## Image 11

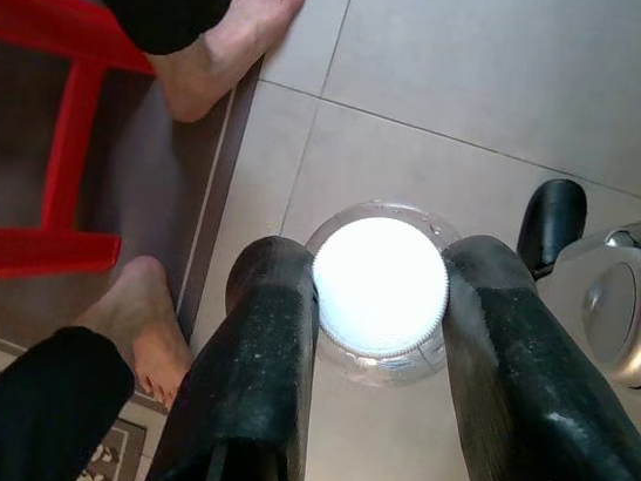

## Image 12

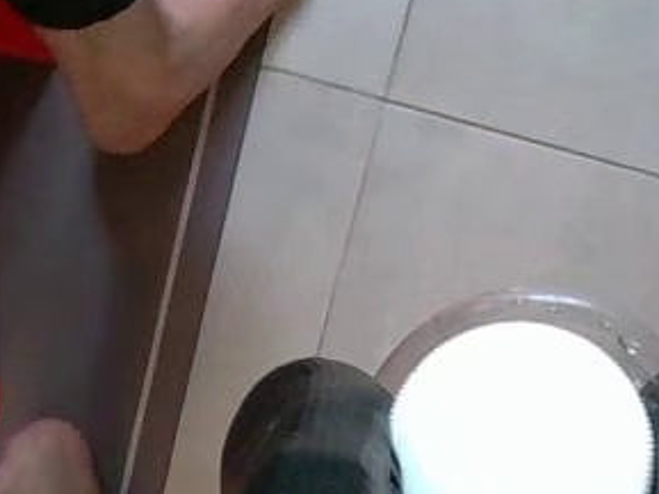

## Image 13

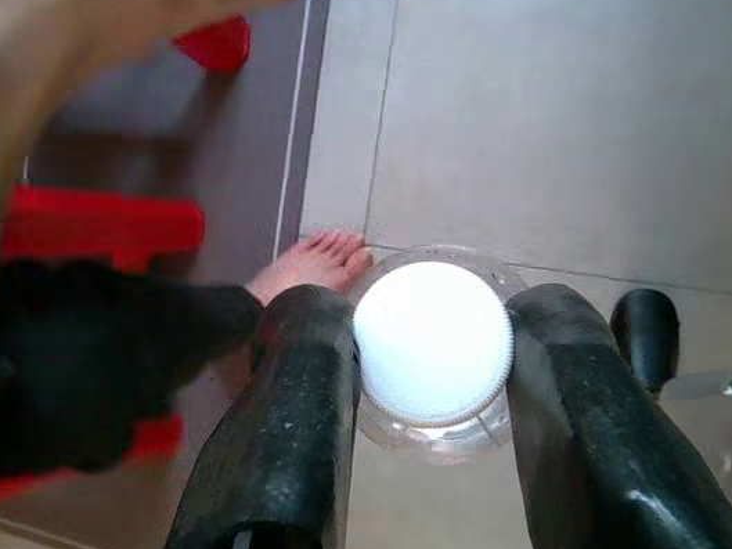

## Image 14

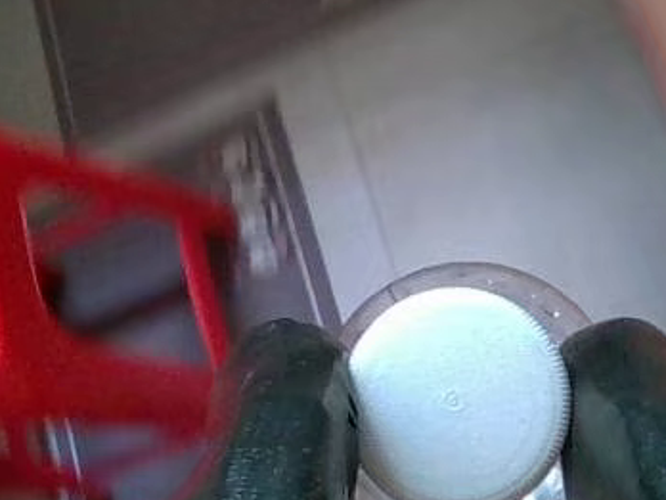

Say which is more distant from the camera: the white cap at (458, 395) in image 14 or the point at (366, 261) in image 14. the point at (366, 261) in image 14
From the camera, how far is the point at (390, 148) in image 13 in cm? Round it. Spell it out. seventy centimetres
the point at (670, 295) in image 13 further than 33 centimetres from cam yes
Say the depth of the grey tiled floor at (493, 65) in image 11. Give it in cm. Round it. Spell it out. fifty-nine centimetres
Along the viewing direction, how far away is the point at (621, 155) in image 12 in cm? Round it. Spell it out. sixty-one centimetres
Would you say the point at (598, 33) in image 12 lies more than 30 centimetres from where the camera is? yes
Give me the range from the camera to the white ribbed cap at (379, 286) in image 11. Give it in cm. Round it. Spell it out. nine centimetres
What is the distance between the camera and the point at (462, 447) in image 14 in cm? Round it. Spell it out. nine centimetres
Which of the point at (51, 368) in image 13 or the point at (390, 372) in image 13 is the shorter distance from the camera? the point at (390, 372) in image 13
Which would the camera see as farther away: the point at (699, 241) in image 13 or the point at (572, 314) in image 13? the point at (699, 241) in image 13
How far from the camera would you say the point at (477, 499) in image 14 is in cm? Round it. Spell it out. nine centimetres
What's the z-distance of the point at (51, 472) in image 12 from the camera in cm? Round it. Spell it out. sixty-four centimetres
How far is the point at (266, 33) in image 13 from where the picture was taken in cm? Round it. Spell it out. seventy-five centimetres
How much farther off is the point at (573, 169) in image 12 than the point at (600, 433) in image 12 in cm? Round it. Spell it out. fifty-two centimetres
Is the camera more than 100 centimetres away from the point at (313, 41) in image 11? no
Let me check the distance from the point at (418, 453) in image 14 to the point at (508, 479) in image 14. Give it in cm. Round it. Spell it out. one centimetre
